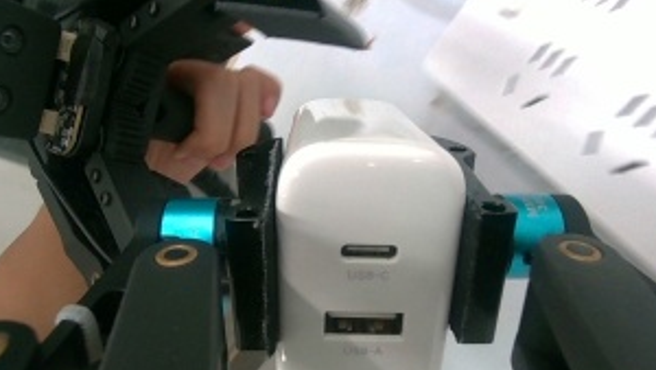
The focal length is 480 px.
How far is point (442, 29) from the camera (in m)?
0.263
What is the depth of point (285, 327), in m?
0.090
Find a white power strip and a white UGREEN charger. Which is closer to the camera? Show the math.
White power strip: pixel (611, 66), depth ~ 14.6 cm
White UGREEN charger: pixel (372, 180), depth ~ 8.0 cm
Compare the depths: 8.0 < 14.6
Closer: white UGREEN charger
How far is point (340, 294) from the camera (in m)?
0.088
